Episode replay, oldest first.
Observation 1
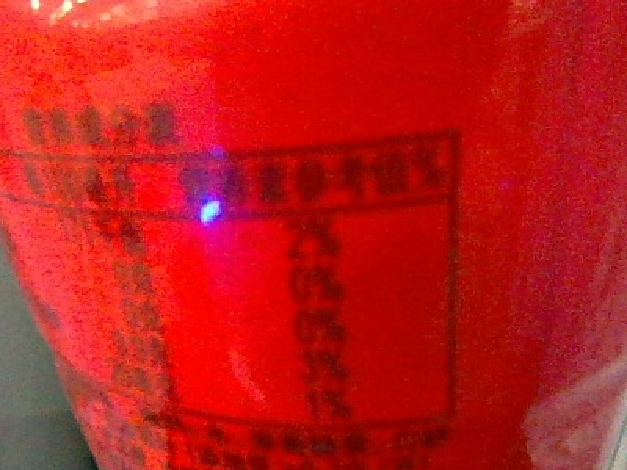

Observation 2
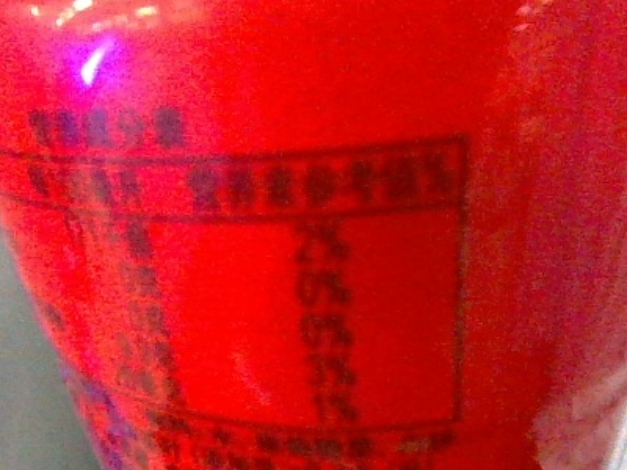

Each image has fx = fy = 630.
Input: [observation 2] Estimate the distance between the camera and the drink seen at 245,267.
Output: It's 4.8 cm away.
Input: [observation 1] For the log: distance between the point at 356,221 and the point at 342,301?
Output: Roughly 0.6 cm.
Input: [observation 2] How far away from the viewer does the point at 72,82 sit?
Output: Approximately 4.8 cm.
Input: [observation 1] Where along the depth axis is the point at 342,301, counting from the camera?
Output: 4.9 cm or so.
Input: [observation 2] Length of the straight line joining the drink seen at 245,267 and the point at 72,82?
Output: approx 2.0 cm
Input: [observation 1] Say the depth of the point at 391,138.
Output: Depth: 4.7 cm.
